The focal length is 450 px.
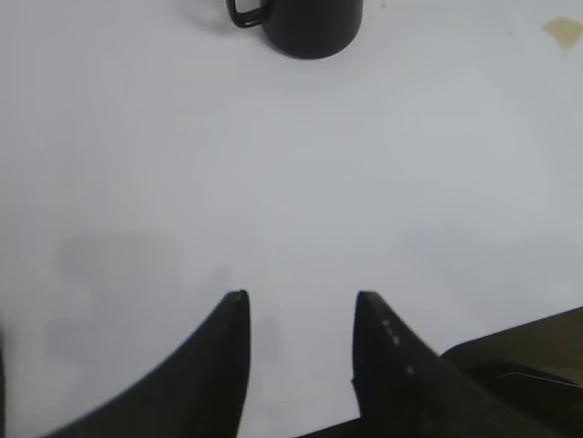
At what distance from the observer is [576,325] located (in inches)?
11.76

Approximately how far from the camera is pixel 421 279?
0.31 m

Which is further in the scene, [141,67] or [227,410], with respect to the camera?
[141,67]

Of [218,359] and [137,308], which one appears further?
[137,308]

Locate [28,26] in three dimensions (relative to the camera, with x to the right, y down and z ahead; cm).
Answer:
(-23.7, -16.0, 40.7)

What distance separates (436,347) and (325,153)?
160 mm

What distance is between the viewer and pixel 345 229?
32.9 centimetres

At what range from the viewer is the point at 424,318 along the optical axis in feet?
1.00

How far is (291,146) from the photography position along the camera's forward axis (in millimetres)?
356

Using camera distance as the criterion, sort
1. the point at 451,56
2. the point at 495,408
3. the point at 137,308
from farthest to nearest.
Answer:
the point at 451,56 → the point at 137,308 → the point at 495,408

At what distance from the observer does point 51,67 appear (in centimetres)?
38.9

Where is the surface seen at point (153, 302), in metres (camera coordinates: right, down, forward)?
(-0.096, 0.068, 0.311)

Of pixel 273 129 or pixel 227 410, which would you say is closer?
pixel 227 410

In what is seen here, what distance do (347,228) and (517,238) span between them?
0.398 ft

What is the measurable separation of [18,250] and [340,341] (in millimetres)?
239

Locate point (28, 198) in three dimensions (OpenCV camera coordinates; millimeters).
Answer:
(-199, -4, 343)

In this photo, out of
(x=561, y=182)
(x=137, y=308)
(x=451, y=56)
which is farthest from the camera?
(x=451, y=56)

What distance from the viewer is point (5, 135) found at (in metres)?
0.36

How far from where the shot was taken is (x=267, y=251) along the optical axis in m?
0.32

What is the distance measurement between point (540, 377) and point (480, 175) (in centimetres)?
14.4

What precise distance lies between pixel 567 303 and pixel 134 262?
30.1 centimetres

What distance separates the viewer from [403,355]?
86 mm

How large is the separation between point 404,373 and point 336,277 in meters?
0.24
